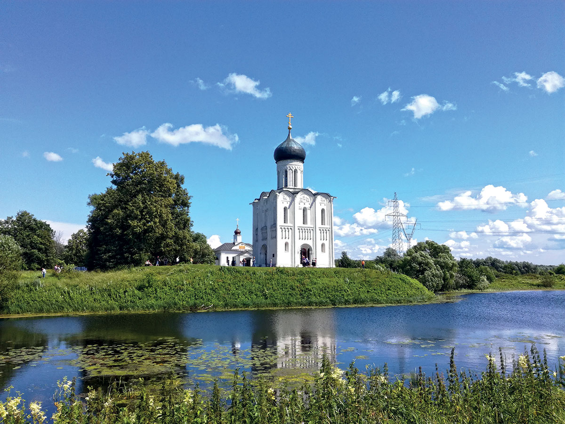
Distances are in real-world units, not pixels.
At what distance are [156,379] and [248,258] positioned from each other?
159 feet

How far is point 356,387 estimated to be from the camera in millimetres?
6125

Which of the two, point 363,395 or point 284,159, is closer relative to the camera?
point 363,395

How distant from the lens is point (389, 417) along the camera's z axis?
5988 mm

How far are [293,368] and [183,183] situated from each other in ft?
108

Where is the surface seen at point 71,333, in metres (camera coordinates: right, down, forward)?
(-8.79, 5.04, 17.39)

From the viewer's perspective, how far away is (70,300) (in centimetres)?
2523

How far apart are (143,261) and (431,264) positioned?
2937 centimetres

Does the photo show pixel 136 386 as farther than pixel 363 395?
Yes

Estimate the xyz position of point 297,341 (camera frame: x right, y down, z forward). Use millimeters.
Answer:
(550, 4665, 15031)

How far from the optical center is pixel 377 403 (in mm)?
6055

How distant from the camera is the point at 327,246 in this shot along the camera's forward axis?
46312mm

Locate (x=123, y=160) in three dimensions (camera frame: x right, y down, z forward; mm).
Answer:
(-14601, -4737, 38406)

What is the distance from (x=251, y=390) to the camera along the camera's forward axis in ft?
23.8

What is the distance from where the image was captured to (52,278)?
90.9 ft

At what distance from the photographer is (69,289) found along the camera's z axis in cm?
2597

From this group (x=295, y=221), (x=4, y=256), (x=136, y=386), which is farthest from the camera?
(x=295, y=221)

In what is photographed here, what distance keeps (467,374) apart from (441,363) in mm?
1109

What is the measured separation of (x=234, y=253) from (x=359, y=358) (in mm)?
59662

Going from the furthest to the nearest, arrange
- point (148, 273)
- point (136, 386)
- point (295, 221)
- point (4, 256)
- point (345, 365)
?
point (295, 221)
point (148, 273)
point (4, 256)
point (345, 365)
point (136, 386)

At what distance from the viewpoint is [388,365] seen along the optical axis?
11.2 meters

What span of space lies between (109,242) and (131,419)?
34.3 meters
